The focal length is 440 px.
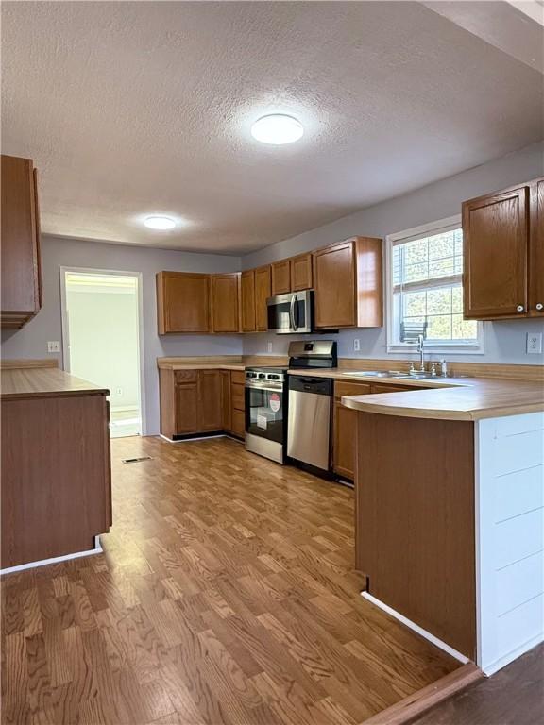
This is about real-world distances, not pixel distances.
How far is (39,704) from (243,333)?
5031 millimetres

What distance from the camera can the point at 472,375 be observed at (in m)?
3.13

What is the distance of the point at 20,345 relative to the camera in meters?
4.74

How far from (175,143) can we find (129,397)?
596 centimetres

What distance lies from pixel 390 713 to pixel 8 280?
2342 millimetres

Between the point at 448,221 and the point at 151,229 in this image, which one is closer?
the point at 448,221

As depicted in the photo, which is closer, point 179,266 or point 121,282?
point 179,266

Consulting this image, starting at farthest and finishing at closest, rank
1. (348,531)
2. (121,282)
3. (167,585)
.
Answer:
1. (121,282)
2. (348,531)
3. (167,585)

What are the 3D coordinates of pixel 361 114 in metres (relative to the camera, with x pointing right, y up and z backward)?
(0.48, 1.34, -2.36)

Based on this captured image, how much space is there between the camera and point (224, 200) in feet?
12.4

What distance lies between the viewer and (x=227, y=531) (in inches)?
105

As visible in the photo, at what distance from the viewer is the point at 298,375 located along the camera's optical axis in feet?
13.0

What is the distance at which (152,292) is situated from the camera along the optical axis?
5.57m

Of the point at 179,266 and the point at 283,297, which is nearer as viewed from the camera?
the point at 283,297

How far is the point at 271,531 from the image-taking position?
2.63 metres

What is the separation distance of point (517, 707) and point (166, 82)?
2.79 m

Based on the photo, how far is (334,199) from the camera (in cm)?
379

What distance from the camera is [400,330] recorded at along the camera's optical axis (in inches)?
151

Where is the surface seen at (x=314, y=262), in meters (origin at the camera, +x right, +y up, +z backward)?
(0.42, 0.99, -4.34)

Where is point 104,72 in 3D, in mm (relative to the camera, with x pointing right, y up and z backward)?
(-755, 1308, -1964)

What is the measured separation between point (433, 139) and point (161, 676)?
3.01 metres

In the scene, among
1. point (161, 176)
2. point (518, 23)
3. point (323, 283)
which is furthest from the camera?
point (323, 283)

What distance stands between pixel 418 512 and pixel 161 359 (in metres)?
4.49
